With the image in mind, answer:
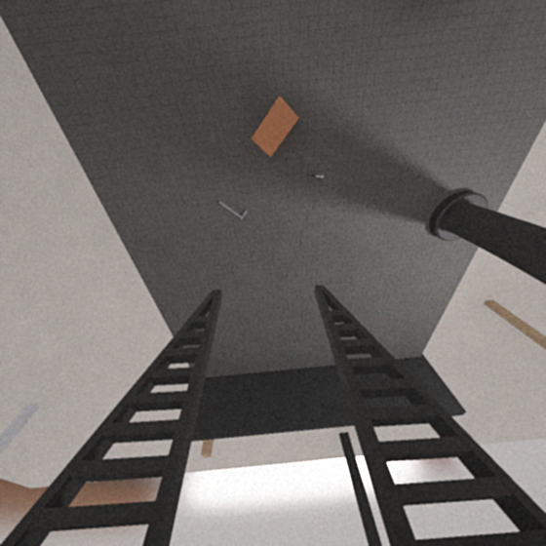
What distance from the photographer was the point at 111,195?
0.338 m

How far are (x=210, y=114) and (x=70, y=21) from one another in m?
0.167

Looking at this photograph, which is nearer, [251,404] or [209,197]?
[209,197]

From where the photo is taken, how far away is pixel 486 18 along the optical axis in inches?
9.83

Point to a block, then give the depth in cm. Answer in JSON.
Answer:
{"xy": [275, 127], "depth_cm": 27.4}

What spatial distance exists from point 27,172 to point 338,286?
1423 millimetres

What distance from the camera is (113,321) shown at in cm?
144.6

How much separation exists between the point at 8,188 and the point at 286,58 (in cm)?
143.8

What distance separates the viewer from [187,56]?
0.254m

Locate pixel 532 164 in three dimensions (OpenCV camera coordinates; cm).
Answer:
(129.6, -54.2, 101.5)

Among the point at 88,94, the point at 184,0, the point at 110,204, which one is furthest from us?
the point at 110,204

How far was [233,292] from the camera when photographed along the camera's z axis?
46.4cm

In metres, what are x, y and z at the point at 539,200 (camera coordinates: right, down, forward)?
(1.467, -0.400, 1.120)

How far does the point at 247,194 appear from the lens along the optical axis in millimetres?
348

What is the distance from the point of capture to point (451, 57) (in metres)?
0.267

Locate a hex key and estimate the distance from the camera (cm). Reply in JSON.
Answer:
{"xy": [235, 213], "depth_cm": 36.0}

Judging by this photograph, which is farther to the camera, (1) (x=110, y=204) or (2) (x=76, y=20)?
(1) (x=110, y=204)

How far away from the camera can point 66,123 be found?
28.4 centimetres

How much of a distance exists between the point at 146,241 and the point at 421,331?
0.721m
